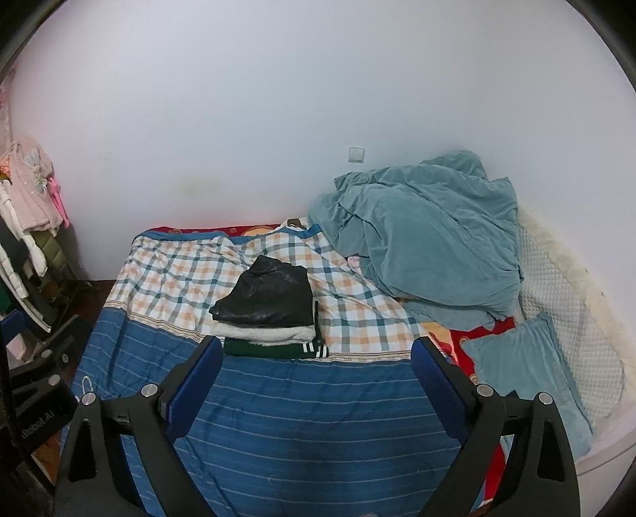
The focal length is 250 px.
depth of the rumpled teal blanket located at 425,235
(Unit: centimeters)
Around 78.9 cm.
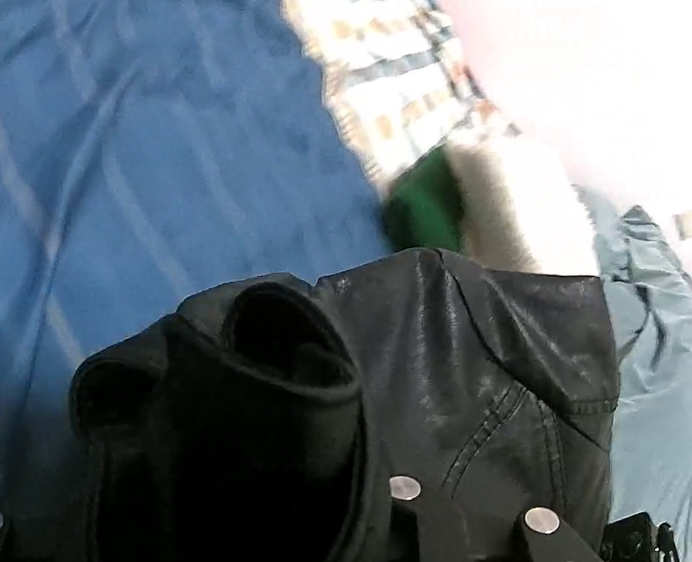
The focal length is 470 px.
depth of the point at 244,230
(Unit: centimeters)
Around 28.8 cm.
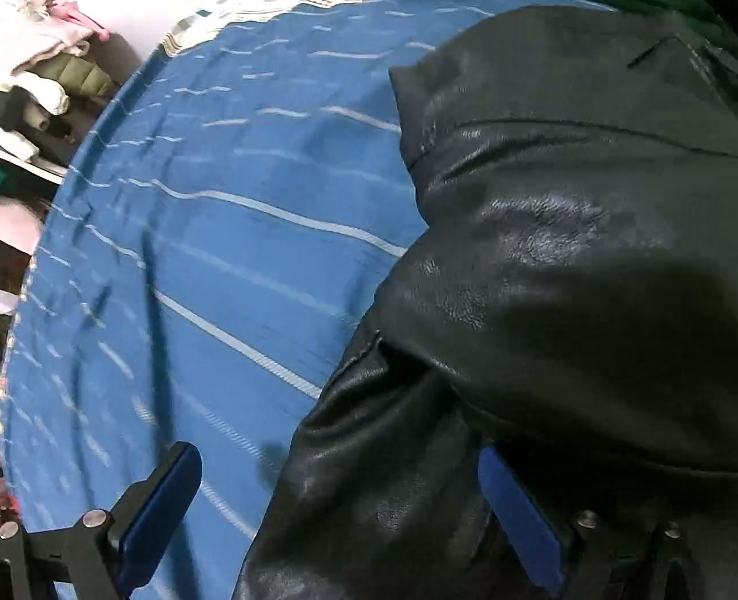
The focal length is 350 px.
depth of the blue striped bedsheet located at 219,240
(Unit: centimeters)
Around 19.1 cm.
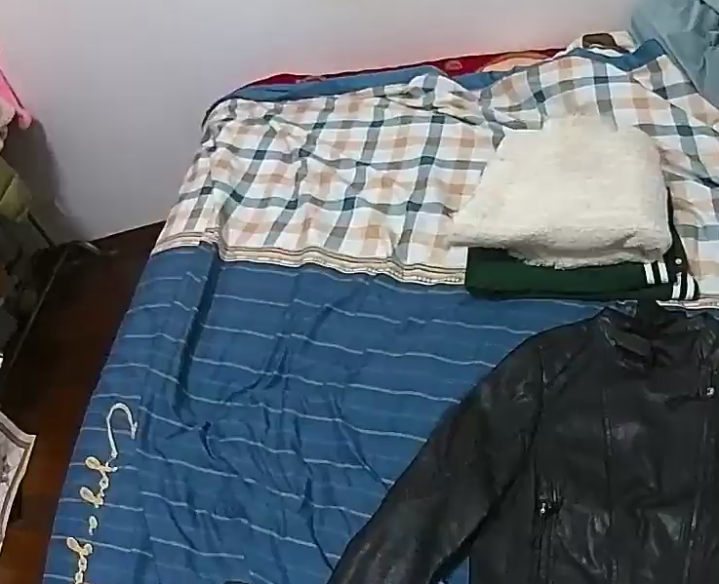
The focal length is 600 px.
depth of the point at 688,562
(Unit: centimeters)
Around 49.9 cm.
